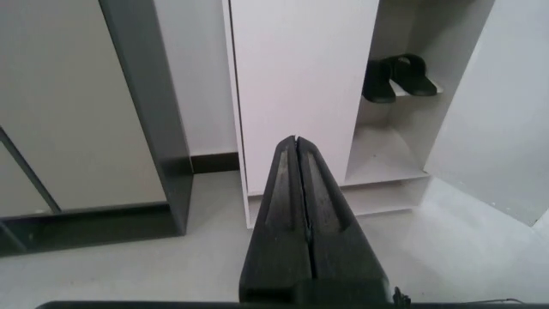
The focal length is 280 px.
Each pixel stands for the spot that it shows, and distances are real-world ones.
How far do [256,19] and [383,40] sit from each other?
46.8cm

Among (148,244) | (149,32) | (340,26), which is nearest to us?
(340,26)

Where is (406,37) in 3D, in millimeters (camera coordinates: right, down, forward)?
(359, -328, 762)

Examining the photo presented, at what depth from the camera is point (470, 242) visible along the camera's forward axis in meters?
0.764

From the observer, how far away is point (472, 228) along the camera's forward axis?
0.789 meters

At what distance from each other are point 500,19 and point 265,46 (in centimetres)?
41.1

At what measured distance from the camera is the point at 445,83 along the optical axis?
63.0cm

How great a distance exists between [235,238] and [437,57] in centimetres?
66.7

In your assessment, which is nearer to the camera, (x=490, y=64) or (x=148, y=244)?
(x=490, y=64)

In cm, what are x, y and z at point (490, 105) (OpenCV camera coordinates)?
(42.8, -10.7, 55.6)

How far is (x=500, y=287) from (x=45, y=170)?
1057 mm

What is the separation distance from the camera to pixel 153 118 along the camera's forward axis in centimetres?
57.2

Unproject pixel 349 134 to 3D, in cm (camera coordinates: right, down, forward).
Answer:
(16.6, -5.4, 61.4)

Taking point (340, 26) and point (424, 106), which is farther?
point (424, 106)

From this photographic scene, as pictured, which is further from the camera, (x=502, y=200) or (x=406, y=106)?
(x=406, y=106)

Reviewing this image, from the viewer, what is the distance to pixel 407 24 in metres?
0.742

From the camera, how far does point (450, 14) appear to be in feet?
1.975

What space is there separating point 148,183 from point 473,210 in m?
0.886

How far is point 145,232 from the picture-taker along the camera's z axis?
752 mm

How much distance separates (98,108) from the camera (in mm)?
498

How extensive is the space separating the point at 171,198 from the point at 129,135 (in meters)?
0.194

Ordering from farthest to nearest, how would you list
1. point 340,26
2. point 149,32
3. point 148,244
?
point 148,244
point 149,32
point 340,26

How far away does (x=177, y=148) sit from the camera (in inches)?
29.54
